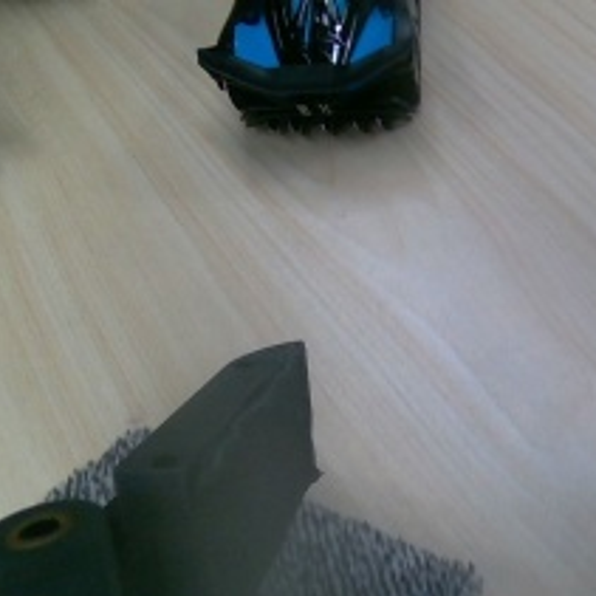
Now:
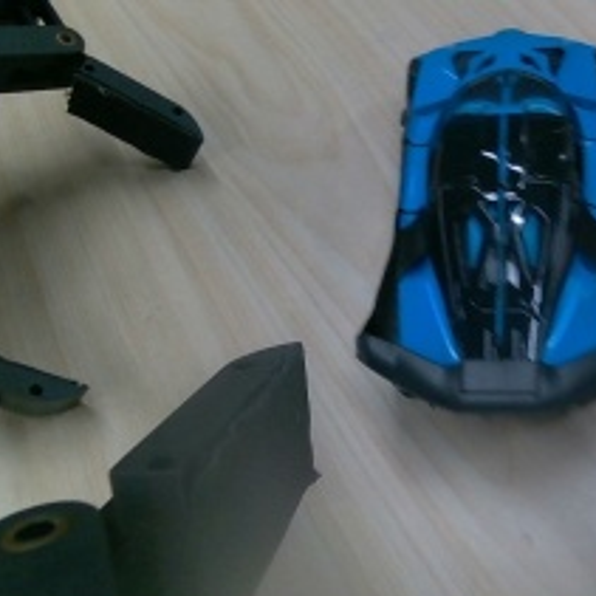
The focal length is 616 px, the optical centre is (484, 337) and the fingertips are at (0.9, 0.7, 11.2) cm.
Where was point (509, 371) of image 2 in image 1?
[314, 71]
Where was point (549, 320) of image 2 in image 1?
[348, 44]
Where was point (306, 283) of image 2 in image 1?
[173, 66]
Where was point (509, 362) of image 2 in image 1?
[315, 65]
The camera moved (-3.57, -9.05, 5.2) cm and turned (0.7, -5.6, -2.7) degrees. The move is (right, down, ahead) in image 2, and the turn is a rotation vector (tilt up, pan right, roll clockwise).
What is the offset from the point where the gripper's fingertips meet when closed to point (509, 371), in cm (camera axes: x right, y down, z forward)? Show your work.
Match in image 1: (314, 71)
Lens distortion: small
Without the rotation = (314, 71) rotated by (-0.7, 5.6, 2.7) degrees = (390, 79)
Disparity in y = 79 − 371 = -292 px
Pixels from centre = 79 − 337 = -258 px
Depth = (focal length × move down − pixels from centre × move ahead) ÷ disparity = (616 × (-9.05) − (-258) × 5.2) ÷ (-292) = (-5574.8 − (-1341.6)) ÷ (-292) = -4233.2 ÷ (-292) = 14.5 cm
Right of the camera = (x − centre x) × depth ÷ focal length = (509 − 484) × 14.5 ÷ 616 = 0.6 cm
Down from the camera = (y − centre y) × depth ÷ focal length = (371 − 337) × 14.5 ÷ 616 = 0.8 cm
Offset = (right, down, depth) − fingertips = (0.6, 0.8, 14.5) − (0.9, 0.7, 11.2) = (-0.3, 0.1, 3.3) cm
Would closing now pinch that exact spot? no
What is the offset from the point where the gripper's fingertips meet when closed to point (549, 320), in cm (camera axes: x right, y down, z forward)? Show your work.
Match in image 1: (348, 44)
Lens distortion: small
Without the rotation = (348, 44) rotated by (-0.7, 5.6, 2.7) degrees = (424, 53)
Disparity in y = 53 − 320 = -267 px
Pixels from centre = 53 − 337 = -284 px
Depth = (focal length × move down − pixels from centre × move ahead) ÷ disparity = (616 × (-9.05) − (-284) × 5.2) ÷ (-267) = (-5574.8 − (-1476.8)) ÷ (-267) = -4098 ÷ (-267) = 15.3 cm
Right of the camera = (x − centre x) × depth ÷ focal length = (549 − 484) × 15.3 ÷ 616 = 1.6 cm
Down from the camera = (y − centre y) × depth ÷ focal length = (320 − 337) × 15.3 ÷ 616 = -0.4 cm
Offset = (right, down, depth) − fingertips = (1.6, -0.4, 15.3) − (0.9, 0.7, 11.2) = (0.7, -1.1, 4.1) cm
Would closing now pinch that exact spot? no
